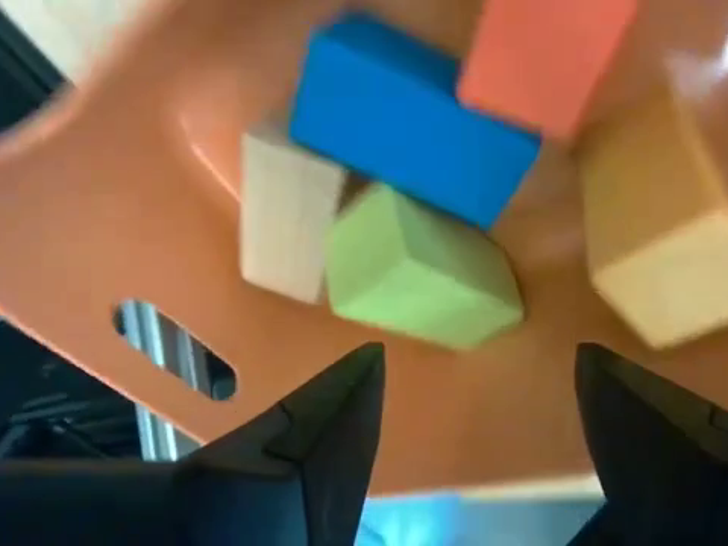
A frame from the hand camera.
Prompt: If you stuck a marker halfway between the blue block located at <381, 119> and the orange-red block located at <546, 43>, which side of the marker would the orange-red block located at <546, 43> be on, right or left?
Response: right

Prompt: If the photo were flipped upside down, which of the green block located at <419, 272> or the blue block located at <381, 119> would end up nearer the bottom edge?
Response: the blue block

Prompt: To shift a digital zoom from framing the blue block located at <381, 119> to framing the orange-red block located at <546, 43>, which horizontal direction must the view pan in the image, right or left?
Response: right

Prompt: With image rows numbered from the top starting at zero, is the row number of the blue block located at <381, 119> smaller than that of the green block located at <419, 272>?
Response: yes

